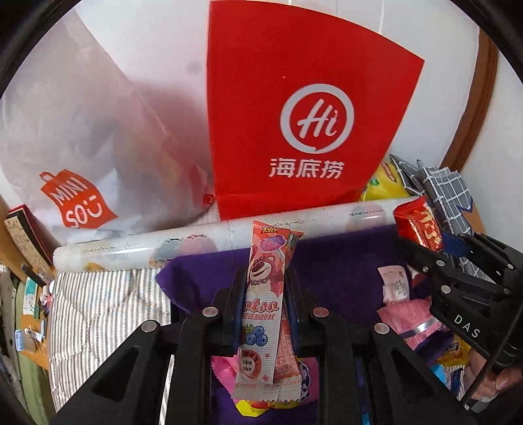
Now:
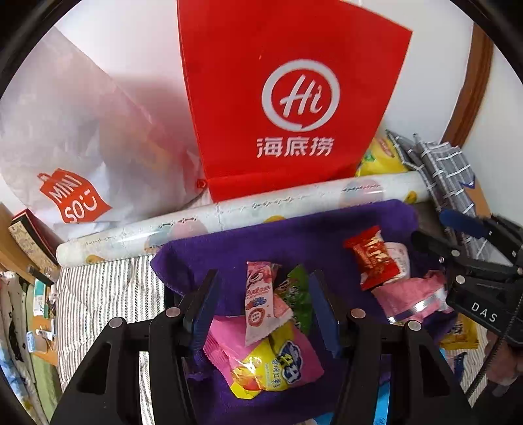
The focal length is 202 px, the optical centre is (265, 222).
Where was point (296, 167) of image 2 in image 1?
[306, 188]
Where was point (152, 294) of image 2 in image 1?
[155, 308]
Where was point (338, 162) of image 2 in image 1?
[346, 185]
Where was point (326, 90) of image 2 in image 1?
[341, 114]
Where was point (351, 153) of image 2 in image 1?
[359, 177]
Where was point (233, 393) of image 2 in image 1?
[239, 410]
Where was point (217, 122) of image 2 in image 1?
[234, 139]
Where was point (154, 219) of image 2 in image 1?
[161, 233]
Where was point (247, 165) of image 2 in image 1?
[259, 184]
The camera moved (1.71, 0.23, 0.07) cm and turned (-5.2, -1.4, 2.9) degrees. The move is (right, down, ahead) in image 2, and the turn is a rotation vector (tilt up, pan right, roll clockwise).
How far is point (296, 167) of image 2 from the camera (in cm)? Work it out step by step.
Same point in image 1: (306, 188)
Lens distortion: small
Corrected for the turn = (306, 188) rotated by (5.2, 1.4, -2.9) degrees = (310, 166)
Disparity in x = 310 - 296 = 14 px
Pixels from centre = 310 - 265 = 45 px
Depth = (focal length × move right - pixels from centre × move ahead) / disparity = (202 × 1.71 - 45 × 0.07) / 14 = (345.42 - 3.15) / 14 = 342.27 / 14 = 24.4 cm
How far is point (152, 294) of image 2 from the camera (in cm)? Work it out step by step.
Same point in image 1: (155, 308)
Lens distortion: too large to triangulate
Depth by eye ≈ 20.5 cm
